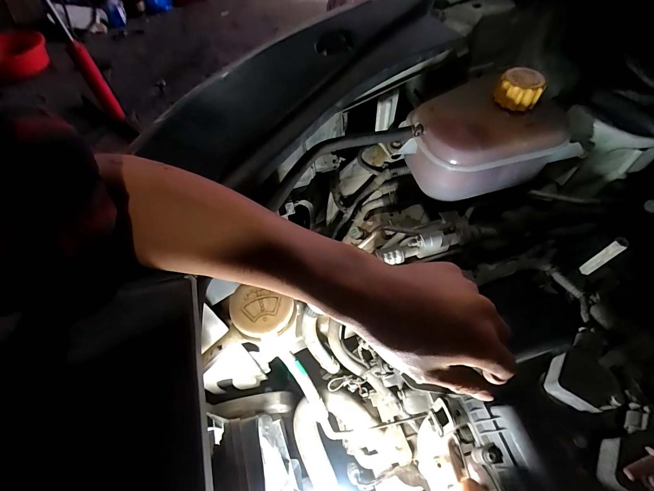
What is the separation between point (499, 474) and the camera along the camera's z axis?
14.33 inches

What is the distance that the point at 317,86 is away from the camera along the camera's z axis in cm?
32.9

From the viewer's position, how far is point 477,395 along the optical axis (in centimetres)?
24.5

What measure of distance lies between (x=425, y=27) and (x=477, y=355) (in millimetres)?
357

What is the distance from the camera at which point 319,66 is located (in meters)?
0.334

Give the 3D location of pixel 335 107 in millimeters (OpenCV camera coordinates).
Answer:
(8, -143, 340)

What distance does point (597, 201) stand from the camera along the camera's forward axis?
1.614 ft

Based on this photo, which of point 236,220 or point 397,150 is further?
point 397,150

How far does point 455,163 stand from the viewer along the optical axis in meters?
0.393

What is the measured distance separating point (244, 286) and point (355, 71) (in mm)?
252

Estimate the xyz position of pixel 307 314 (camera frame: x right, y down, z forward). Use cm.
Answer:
(-3.0, 10.4, 48.9)

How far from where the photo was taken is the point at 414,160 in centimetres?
44.6

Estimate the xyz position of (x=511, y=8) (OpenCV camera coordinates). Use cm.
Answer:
(23.2, -29.6, 41.1)

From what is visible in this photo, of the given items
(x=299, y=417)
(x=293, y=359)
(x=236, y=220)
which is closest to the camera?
(x=236, y=220)

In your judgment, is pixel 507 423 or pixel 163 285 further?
pixel 507 423

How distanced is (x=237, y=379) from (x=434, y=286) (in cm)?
48.2

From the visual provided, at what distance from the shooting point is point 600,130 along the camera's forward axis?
0.427 meters

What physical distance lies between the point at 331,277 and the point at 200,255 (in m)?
0.098

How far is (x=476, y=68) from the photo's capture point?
48.3 centimetres

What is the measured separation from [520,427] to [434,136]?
339 mm

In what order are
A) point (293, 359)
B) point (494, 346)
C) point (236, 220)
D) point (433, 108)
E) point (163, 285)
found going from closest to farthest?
1. point (494, 346)
2. point (236, 220)
3. point (163, 285)
4. point (433, 108)
5. point (293, 359)

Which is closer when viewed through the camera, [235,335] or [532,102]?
[235,335]

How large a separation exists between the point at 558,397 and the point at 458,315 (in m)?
0.240
